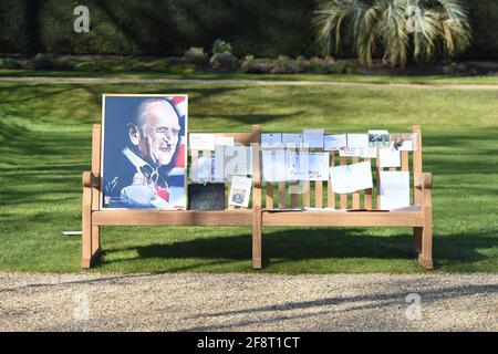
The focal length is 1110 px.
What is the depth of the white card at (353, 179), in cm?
839.1
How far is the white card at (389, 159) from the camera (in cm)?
846.1
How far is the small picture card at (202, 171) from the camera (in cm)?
840.6
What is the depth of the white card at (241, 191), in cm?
835.2
